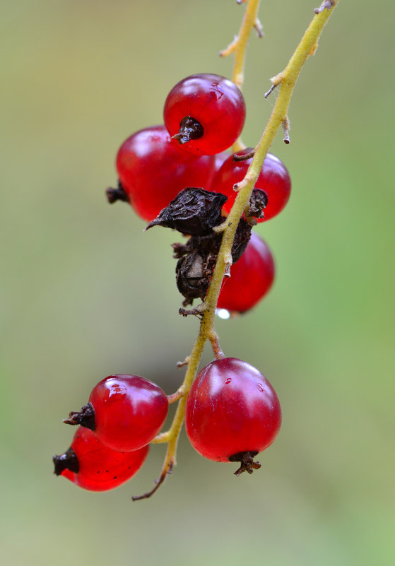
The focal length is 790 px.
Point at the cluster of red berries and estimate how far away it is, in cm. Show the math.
Pixel: (191, 207)
Edges: (135, 473), (220, 77)
Apparent size = √((220 - 135)² + (473 - 77)²) = 405 px
Real size ≈ 3.8 cm
Distance from the camera = focal length × real size / apparent size = 790 × 3.8 / 405 = 7.4 cm
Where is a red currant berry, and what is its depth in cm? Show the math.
Pixel: (232, 413)
Edges: (227, 357), (237, 472)
Apparent size = √((237 - 227)² + (472 - 357)²) = 115 px
Real size ≈ 1.0 cm
Distance from the camera = focal length × real size / apparent size = 790 × 1.0 / 115 = 6.9 cm
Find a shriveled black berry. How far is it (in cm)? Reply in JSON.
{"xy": [192, 212], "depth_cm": 7.2}
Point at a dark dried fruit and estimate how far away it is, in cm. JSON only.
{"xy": [203, 261], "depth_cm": 7.4}
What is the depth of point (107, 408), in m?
0.07
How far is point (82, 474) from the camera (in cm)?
7.6
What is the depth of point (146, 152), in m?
0.08
